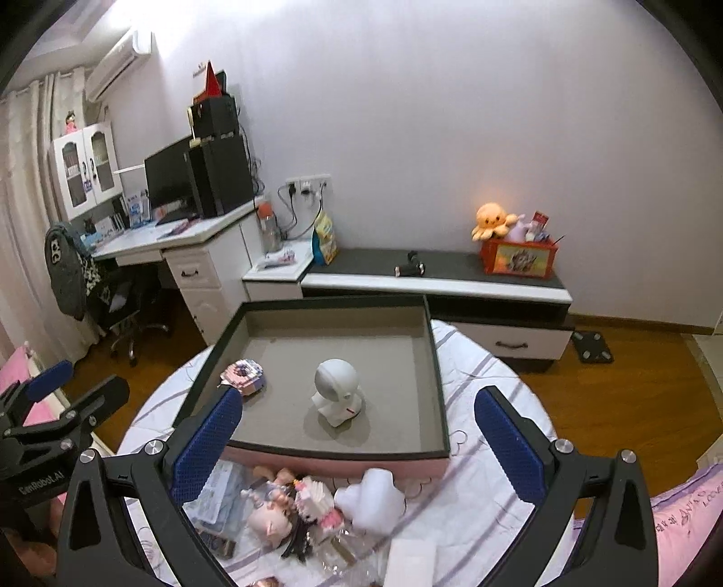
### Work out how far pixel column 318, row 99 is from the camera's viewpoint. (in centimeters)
Looks like 101.0 centimeters.

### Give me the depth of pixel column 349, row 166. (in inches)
Its depth is about 46.9 inches.

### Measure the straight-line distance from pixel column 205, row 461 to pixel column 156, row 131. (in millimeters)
Approximately 2134 millimeters.

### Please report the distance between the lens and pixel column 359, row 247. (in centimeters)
Pixel column 359, row 247 sits about 142.3 centimeters away.

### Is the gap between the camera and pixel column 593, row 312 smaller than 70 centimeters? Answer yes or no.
No.

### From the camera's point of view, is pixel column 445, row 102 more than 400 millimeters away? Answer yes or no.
Yes.

